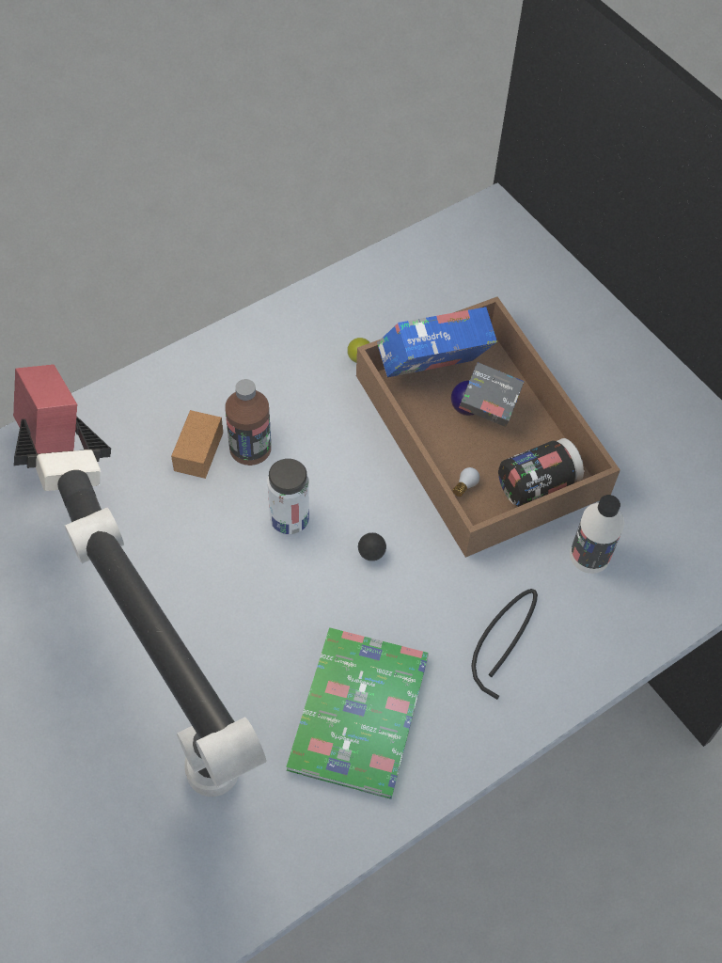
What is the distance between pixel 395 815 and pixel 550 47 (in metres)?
1.218

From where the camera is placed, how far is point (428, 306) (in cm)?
212.5

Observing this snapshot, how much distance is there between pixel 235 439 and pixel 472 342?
40.3 centimetres

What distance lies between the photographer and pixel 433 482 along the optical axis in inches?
73.58

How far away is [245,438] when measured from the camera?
1.875 meters

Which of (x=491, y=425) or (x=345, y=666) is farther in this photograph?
(x=491, y=425)

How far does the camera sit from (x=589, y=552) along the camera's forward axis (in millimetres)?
1804

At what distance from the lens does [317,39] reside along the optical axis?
154.15 inches

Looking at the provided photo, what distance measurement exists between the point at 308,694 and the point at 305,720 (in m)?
0.039

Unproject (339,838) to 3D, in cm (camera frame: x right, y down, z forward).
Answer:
(-2.8, 47.3, 162.6)

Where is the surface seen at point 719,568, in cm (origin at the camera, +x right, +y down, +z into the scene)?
(54.5, 13.2, 186.3)

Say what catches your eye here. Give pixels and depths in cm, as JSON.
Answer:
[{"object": "box", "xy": [45, 408], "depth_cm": 174.8}, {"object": "bulb", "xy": [466, 481], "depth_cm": 190.0}]

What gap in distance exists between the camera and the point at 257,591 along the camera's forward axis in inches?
71.62

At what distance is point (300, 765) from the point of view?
166.2 centimetres

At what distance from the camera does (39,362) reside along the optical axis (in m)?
3.190

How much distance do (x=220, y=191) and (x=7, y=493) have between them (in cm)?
185.8

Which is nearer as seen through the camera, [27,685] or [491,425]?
[27,685]

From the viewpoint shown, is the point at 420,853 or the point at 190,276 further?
the point at 190,276
